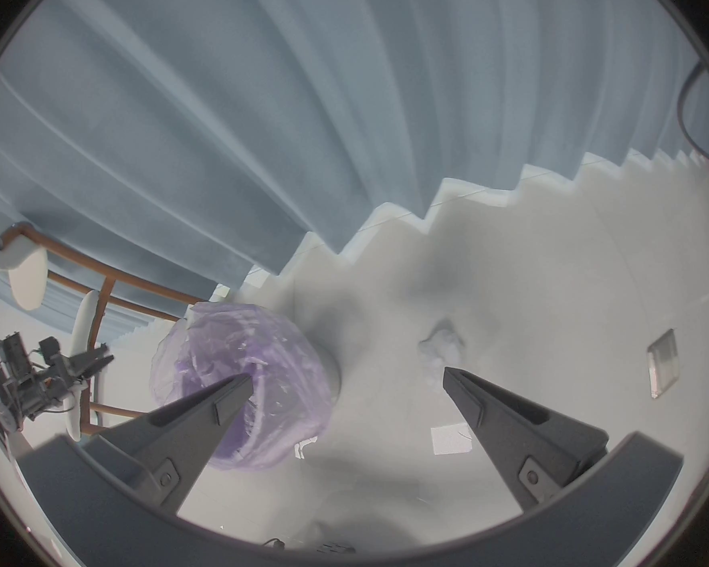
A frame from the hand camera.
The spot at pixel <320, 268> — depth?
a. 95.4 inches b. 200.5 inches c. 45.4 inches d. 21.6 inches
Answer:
d
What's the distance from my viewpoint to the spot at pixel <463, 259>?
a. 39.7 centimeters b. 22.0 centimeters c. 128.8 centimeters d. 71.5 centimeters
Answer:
a
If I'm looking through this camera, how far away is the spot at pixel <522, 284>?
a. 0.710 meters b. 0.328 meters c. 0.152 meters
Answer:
b
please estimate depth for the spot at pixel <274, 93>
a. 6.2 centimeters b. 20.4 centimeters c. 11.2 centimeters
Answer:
b
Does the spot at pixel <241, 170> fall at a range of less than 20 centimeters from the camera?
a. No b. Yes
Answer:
a
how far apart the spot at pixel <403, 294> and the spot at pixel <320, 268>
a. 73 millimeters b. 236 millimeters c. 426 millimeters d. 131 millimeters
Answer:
b
